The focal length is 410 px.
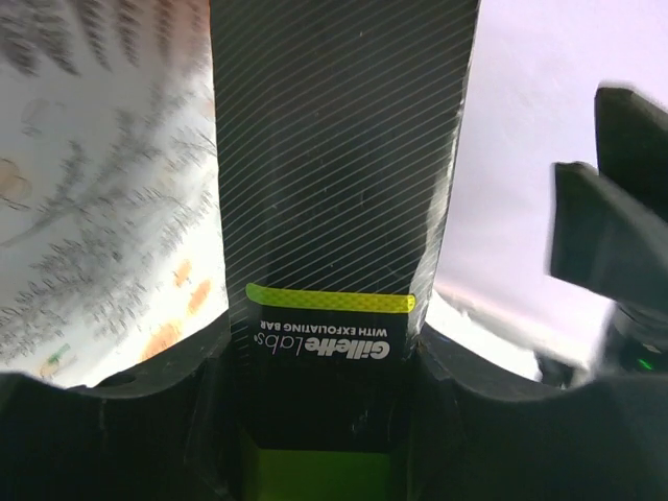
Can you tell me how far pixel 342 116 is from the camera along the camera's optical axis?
80 millimetres

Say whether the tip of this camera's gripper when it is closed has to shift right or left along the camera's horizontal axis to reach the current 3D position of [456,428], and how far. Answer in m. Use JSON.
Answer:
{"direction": "right", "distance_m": 0.021}

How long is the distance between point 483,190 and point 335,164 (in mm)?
672

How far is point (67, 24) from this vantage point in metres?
0.12

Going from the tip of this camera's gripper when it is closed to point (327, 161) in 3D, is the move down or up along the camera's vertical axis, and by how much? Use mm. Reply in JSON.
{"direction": "up", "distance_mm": 37}

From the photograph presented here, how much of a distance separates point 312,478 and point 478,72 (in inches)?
24.12

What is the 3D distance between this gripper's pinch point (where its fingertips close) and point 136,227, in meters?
0.10

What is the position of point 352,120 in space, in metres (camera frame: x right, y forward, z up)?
(0.005, 0.081, 0.026)

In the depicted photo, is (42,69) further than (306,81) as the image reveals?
Yes

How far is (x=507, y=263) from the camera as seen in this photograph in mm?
760

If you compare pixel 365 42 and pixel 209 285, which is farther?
pixel 209 285

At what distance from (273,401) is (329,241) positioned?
41mm

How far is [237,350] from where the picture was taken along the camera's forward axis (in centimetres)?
9.7

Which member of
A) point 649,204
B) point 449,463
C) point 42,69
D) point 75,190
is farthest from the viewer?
point 649,204

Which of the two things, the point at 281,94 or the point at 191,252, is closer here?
the point at 281,94

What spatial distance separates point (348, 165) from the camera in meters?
0.08

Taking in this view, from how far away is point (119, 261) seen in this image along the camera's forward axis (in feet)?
0.63

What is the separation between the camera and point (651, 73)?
0.50 m

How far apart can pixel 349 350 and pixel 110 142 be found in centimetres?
12.9

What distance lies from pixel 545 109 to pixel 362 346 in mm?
617

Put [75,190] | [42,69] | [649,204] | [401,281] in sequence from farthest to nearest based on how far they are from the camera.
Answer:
[649,204] → [75,190] → [42,69] → [401,281]

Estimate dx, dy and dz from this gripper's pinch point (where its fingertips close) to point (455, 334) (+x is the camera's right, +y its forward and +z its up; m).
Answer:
(0.164, 0.363, -0.083)

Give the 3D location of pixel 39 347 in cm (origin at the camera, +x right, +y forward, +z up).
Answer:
(-11.8, 16.6, -3.8)

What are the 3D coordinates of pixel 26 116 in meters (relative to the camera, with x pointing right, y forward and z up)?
(-0.091, 0.124, 0.042)

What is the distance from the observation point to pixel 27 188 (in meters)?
0.13

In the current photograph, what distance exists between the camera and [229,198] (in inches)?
3.42

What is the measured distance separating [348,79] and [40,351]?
0.17 metres
